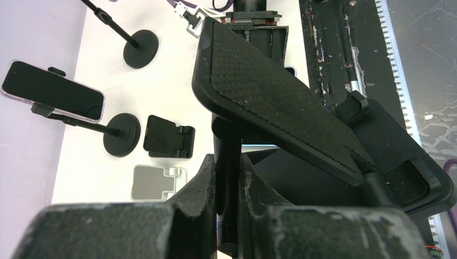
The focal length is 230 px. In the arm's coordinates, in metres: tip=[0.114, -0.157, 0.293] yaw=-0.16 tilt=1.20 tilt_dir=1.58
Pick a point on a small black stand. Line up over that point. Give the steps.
Small black stand: at (168, 138)
Spot straight below the gripper: (298, 182)
Gap right in the picture ≈ -0.237 m
Gap up in the picture ≈ 0.089 m
Picture right, in the arm's axes = (cos(yaw), sin(yaw)) = (cos(-0.16), sin(-0.16)) = (0.987, -0.159)
Picture up, in the arm's axes = (-sin(yaw), cos(yaw)) = (0.159, 0.987)
Move = gap right × picture right + gap up × picture up = -0.237 × (0.987, -0.159) + 0.089 × (0.159, 0.987) = (-0.220, 0.126) m
Target = tip + move = (0.114, -0.157) + (-0.220, 0.126) = (-0.106, -0.031) m
Distance to move = √((-0.220)² + 0.126²) = 0.254 m
Lined up before moving (within 0.02 m)? 0.254 ≥ 0.02, so no
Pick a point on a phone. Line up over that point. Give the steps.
Phone: at (32, 86)
Spot straight below the gripper: (298, 182)
Gap right in the picture ≈ -0.383 m
Gap up in the picture ≈ 0.156 m
Picture right, in the arm's axes = (cos(yaw), sin(yaw)) = (cos(-0.16), sin(-0.16)) = (0.987, -0.159)
Picture up, in the arm's axes = (-sin(yaw), cos(yaw)) = (0.159, 0.987)
Move = gap right × picture right + gap up × picture up = -0.383 × (0.987, -0.159) + 0.156 × (0.159, 0.987) = (-0.353, 0.215) m
Target = tip + move = (0.114, -0.157) + (-0.353, 0.215) = (-0.239, 0.058) m
Distance to move = √((-0.353)² + 0.215²) = 0.413 m
Lined up before moving (within 0.02 m)? 0.413 ≥ 0.02, so no
